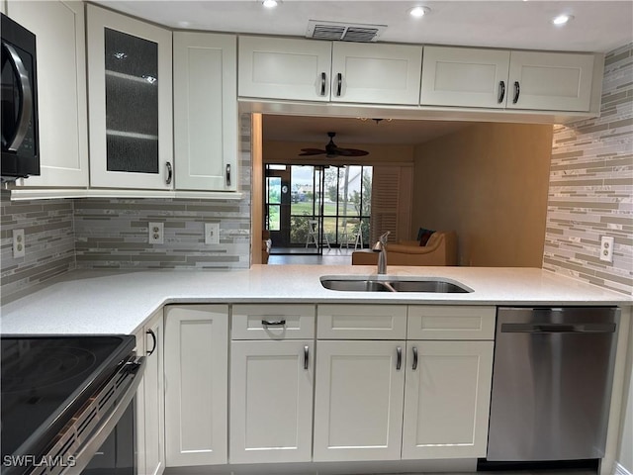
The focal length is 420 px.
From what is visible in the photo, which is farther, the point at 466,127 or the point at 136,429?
the point at 466,127

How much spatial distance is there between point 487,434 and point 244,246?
1574mm

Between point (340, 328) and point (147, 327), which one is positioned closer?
point (147, 327)

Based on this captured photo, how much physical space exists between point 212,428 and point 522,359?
57.7 inches

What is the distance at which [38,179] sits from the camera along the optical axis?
1357mm

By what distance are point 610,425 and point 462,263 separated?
3747 mm

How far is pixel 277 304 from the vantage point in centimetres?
186

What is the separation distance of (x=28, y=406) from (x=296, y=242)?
321 inches

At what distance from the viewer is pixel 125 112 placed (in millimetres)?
1839

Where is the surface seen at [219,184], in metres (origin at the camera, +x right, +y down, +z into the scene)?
(-0.48, -0.26, 2.05)

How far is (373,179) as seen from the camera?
870 cm

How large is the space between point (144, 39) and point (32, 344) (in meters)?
1.35

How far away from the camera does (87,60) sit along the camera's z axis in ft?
5.57

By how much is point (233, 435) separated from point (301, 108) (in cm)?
161

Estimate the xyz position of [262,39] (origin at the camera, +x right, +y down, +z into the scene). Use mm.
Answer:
(-256, -943, 1991)

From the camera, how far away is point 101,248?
2.32 metres

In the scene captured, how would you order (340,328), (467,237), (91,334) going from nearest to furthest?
(91,334) < (340,328) < (467,237)

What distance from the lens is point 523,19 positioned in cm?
177

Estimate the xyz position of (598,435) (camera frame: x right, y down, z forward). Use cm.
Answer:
(137, 96, 204)

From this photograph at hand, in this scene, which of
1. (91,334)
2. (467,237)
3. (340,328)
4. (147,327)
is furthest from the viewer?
(467,237)

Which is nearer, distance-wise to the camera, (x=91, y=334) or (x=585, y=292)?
(x=91, y=334)

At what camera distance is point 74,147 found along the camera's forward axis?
5.30 ft

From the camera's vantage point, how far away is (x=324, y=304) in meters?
1.88
